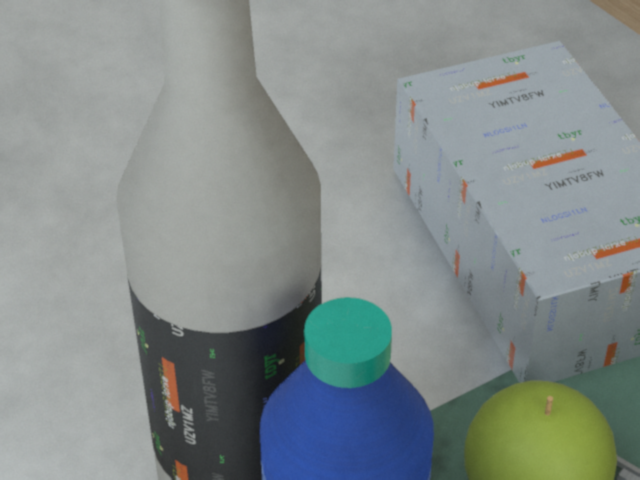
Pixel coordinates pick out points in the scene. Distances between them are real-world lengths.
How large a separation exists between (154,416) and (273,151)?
150mm

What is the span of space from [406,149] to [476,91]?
2.06 inches

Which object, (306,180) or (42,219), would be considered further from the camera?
(42,219)

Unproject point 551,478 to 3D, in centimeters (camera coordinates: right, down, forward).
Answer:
(9.8, 10.1, 58.9)

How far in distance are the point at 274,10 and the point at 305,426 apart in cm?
47.1

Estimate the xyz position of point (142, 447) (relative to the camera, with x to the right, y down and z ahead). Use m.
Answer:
(-0.085, 0.099, 0.665)

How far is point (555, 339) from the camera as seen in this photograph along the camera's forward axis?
0.67 metres

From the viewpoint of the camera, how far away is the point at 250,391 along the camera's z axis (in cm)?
54.4

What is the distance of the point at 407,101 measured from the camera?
2.449ft

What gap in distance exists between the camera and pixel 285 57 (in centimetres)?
87.5

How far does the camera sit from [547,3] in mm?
914

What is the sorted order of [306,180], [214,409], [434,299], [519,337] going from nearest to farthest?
[306,180]
[214,409]
[519,337]
[434,299]

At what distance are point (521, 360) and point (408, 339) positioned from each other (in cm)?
6.2

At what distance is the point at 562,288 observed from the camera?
0.64 metres

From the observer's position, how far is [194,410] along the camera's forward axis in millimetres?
554

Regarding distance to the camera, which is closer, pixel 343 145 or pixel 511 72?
pixel 511 72

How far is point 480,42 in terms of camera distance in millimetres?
885
